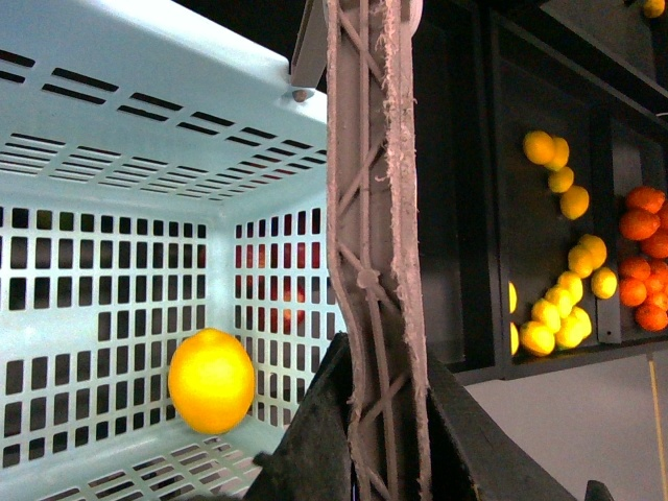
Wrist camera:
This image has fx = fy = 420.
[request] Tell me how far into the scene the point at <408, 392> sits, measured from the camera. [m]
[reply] 0.072
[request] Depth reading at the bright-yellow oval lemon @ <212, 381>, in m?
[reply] 0.311
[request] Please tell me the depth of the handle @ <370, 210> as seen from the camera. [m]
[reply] 0.077
